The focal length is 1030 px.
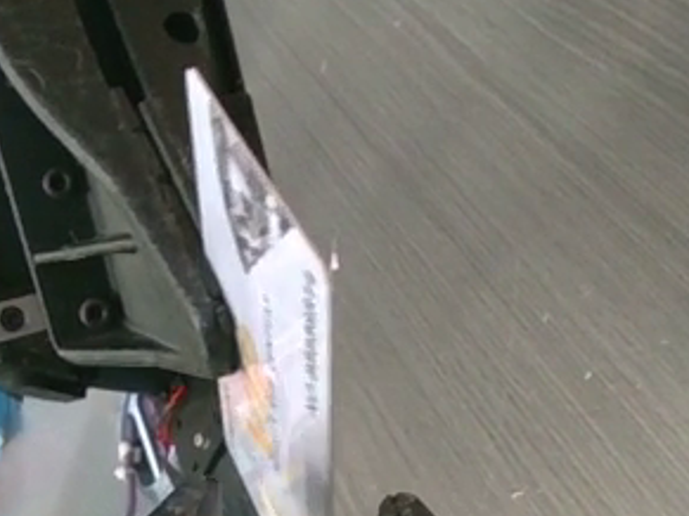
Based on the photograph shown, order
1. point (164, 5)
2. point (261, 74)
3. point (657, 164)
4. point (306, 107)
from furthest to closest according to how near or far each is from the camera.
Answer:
point (261, 74) → point (306, 107) → point (657, 164) → point (164, 5)

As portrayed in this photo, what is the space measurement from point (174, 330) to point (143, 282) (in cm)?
2.0

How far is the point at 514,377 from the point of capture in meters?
0.423

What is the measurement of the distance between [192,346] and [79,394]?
1.575 ft

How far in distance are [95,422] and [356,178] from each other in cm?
36.4

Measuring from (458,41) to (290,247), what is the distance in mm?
388

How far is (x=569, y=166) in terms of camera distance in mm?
423

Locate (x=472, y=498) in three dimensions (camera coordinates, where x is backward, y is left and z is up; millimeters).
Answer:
(-428, -54, -102)

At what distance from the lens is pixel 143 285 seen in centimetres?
20.1

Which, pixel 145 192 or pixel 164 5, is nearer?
pixel 145 192

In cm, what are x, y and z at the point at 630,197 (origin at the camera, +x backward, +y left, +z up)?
(-39.2, -10.7, 2.2)

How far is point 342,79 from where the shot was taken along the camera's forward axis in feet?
1.929

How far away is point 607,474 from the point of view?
0.371 metres

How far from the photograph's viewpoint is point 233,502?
591 millimetres

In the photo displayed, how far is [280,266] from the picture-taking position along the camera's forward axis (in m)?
0.138

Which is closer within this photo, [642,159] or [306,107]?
[642,159]

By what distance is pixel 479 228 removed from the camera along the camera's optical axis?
46.1cm

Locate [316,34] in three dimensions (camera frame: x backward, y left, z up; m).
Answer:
(-0.623, 0.017, 0.130)

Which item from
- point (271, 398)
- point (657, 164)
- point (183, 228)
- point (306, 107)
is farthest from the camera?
point (306, 107)

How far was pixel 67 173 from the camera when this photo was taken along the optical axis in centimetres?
22.7

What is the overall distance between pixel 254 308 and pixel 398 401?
33.6 cm

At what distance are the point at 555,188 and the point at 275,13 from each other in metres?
0.307
